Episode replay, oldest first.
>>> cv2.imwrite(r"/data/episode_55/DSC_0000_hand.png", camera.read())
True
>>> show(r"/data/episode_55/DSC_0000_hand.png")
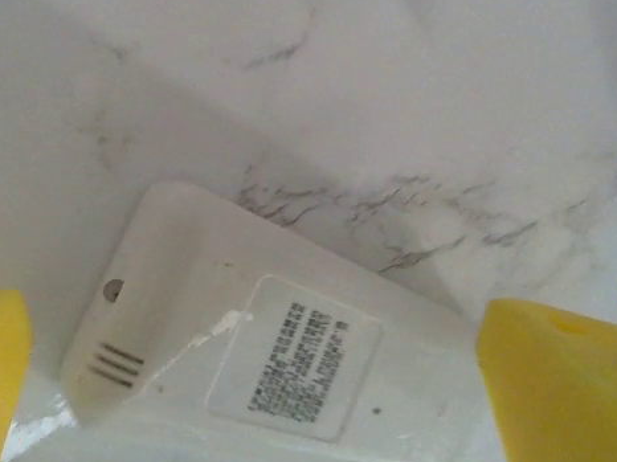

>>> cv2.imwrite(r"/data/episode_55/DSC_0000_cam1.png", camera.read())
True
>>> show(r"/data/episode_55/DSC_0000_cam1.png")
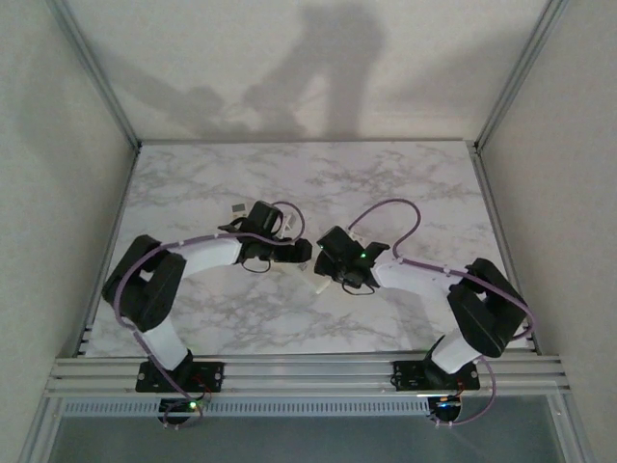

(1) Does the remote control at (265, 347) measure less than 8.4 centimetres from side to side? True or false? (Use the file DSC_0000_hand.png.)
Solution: true
